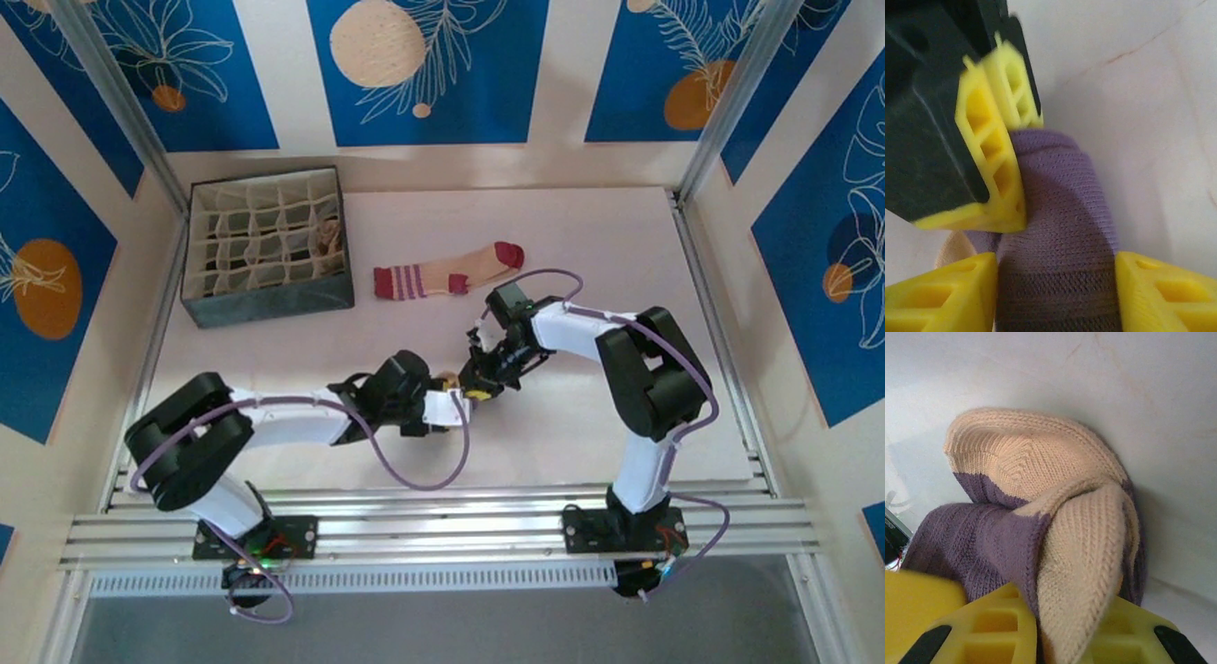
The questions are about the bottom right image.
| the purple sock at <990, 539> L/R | left |
